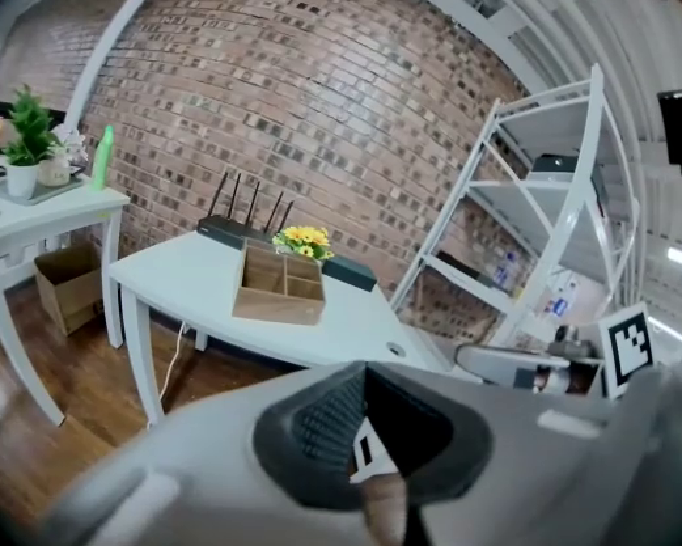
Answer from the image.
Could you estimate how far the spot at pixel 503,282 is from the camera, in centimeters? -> 76.7
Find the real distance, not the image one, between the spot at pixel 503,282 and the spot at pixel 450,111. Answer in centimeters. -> 88.2
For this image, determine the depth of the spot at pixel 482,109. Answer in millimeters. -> 712
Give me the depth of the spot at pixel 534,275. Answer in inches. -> 15.2
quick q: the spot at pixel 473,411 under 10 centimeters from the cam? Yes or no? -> yes
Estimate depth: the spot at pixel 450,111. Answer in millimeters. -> 719
